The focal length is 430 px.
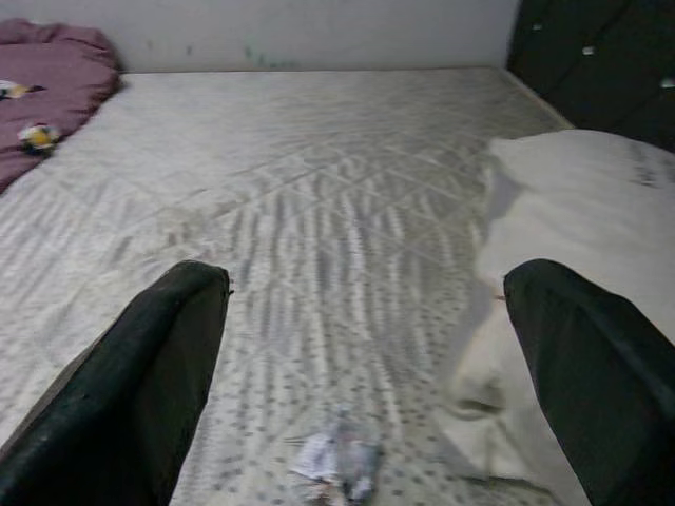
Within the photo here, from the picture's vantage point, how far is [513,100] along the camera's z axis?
1151 millimetres

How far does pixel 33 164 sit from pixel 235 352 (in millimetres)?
686

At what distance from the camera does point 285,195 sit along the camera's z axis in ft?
2.615

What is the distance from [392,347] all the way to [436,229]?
0.264 metres

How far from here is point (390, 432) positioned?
450mm

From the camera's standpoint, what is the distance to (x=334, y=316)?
1.875ft

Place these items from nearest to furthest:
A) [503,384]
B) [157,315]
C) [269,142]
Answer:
1. [157,315]
2. [503,384]
3. [269,142]

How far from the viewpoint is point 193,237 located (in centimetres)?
70.4

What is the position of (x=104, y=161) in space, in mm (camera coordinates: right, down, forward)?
(-487, -186, 900)

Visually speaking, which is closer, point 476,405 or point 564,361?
point 564,361

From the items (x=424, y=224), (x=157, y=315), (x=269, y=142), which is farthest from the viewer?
(x=269, y=142)

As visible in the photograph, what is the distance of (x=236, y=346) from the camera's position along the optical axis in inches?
21.06

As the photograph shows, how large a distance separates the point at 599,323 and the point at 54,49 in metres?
1.502

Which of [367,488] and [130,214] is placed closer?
[367,488]

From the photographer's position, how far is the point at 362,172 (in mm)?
863

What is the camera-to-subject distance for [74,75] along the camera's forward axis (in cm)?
114.2

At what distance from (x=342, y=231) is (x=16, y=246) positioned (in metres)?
0.524

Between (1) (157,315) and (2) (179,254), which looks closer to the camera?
(1) (157,315)

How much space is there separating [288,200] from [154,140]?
40.6 cm

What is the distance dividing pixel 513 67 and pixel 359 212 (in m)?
0.869

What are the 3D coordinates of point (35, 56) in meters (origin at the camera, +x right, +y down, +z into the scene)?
(-0.819, -0.527, 1.168)

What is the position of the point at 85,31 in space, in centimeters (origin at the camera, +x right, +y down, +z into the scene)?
(-72.2, -63.1, 123.2)

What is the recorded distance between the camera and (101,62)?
1.199 m
